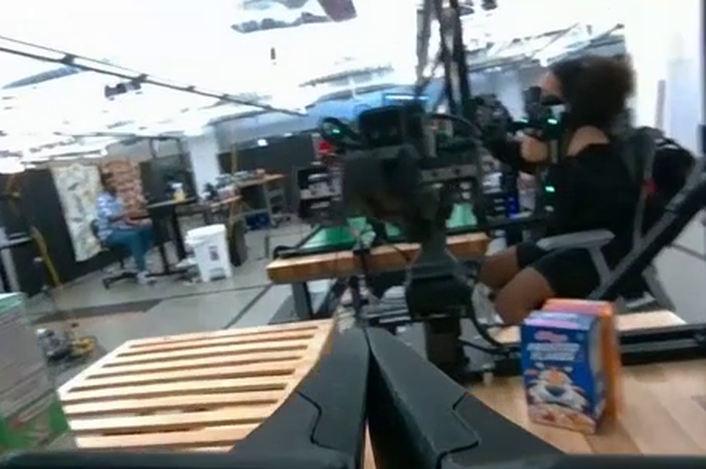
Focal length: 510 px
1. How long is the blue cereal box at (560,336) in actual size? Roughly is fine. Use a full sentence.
From one end to the other, the blue cereal box at (560,336) is roughly 5 in.
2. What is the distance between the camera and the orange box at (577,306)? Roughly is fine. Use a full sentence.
In this image, the depth of the orange box at (577,306) is roughly 22 in.
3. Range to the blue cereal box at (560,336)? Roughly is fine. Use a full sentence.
The camera's distance to the blue cereal box at (560,336) comes out to 21 in.
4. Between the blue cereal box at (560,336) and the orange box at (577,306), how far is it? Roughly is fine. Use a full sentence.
The direct distance between the orange box at (577,306) and the blue cereal box at (560,336) works out to 2 in.
